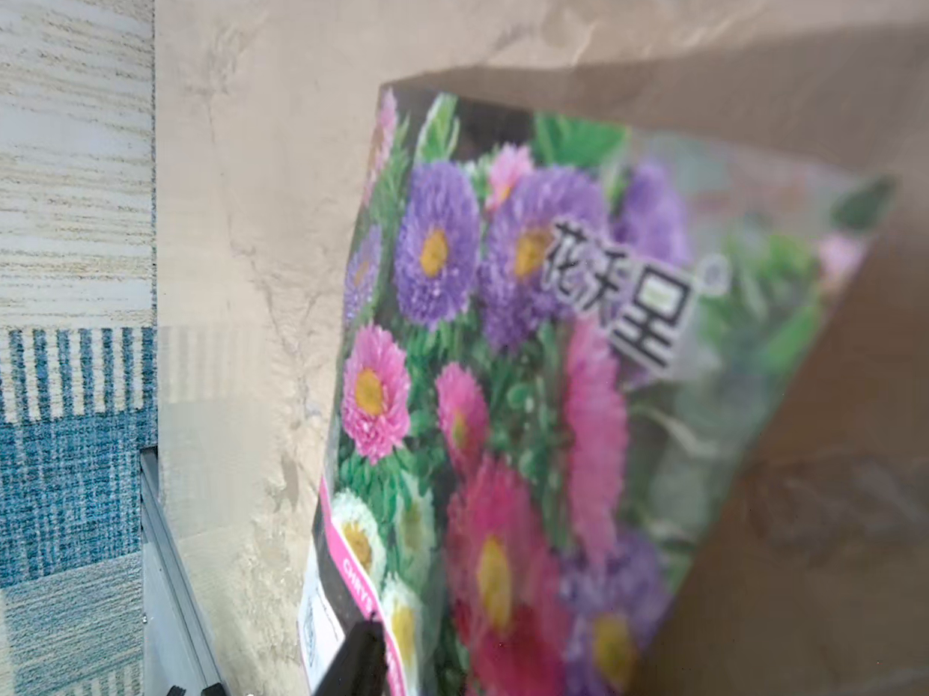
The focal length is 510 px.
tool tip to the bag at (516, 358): 56 millimetres
